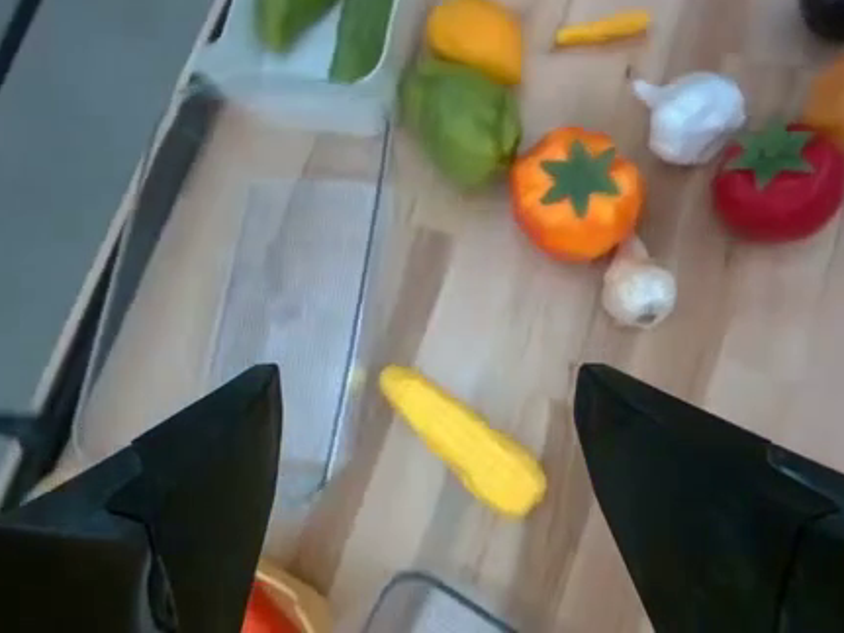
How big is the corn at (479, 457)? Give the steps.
Physical size ≈ 11.7 cm
Edge pixels: (381, 383), (537, 501)
Apparent size = √((537 - 381)² + (501 - 383)²) = 196 px
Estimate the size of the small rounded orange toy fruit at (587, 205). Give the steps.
Physical size ≈ 7.7 cm
Edge pixels: (533, 147), (621, 242)
Apparent size = √((621 - 533)² + (242 - 147)²) = 129 px
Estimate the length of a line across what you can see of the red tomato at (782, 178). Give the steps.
Physical size ≈ 6.4 cm
Edge pixels: (782, 126), (782, 242)
Apparent size = 242 - 126 = 116 px
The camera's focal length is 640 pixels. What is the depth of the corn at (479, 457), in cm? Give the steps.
Depth = focal length · physical size / apparent size = 640 · 11.7 / 196 = 38.2 cm
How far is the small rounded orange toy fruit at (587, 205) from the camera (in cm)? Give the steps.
Depth = focal length · physical size / apparent size = 640 · 7.7 / 129 = 38.2 cm
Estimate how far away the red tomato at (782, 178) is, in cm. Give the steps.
Depth = focal length · physical size / apparent size = 640 · 6.4 / 116 = 35.3 cm
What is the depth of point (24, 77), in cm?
176.1
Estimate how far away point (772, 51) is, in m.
0.422
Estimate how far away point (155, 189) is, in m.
0.501
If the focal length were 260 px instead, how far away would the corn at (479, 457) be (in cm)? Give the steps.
Depth = focal length · physical size / apparent size = 260 · 11.7 / 196 = 15.5 cm
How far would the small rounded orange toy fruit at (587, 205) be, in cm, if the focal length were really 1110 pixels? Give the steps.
Depth = focal length · physical size / apparent size = 1110 · 7.7 / 129 = 66.3 cm
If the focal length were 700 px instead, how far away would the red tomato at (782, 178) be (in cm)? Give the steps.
Depth = focal length · physical size / apparent size = 700 · 6.4 / 116 = 38.6 cm
